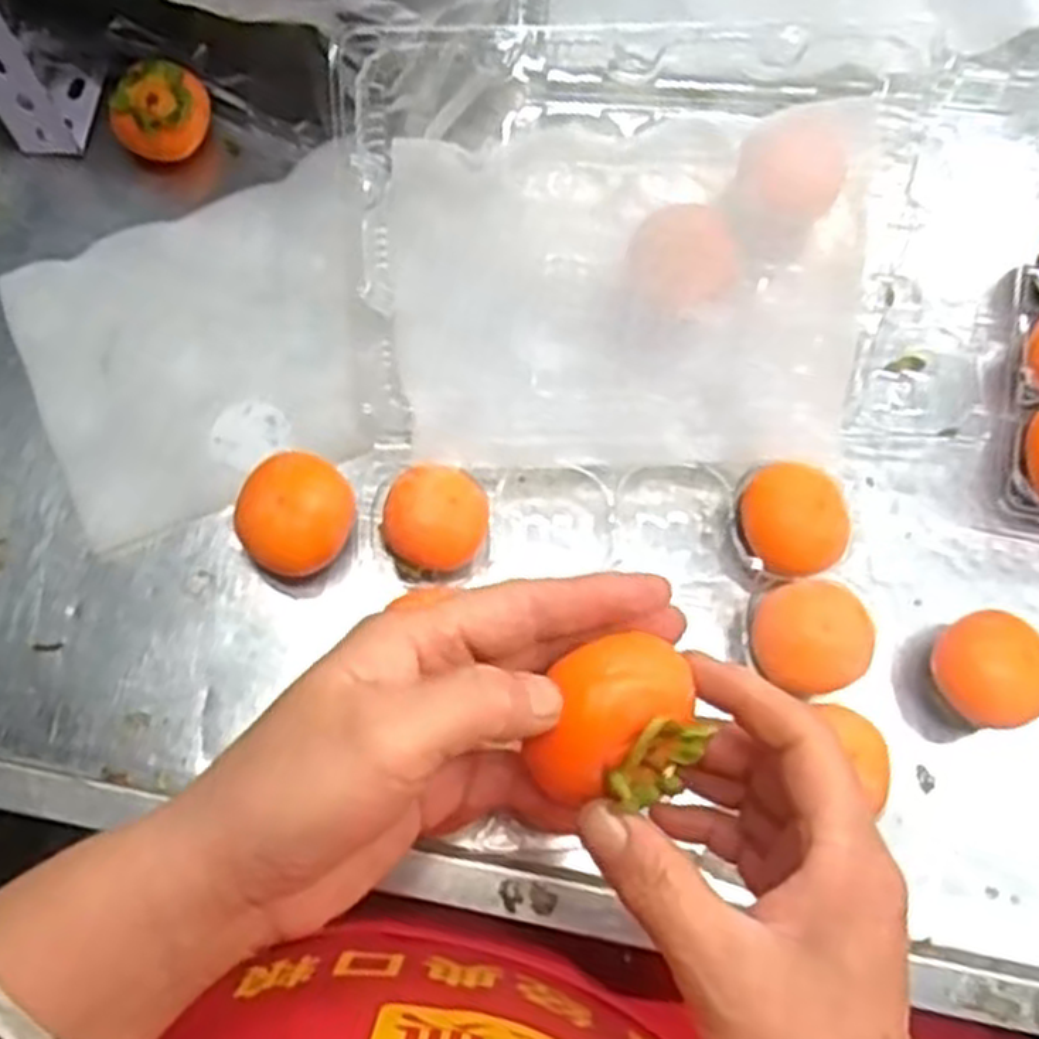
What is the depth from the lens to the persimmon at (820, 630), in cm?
45.7
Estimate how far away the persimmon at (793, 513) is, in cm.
47.7
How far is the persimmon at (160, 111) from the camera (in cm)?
53.5
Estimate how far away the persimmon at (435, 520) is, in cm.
47.8
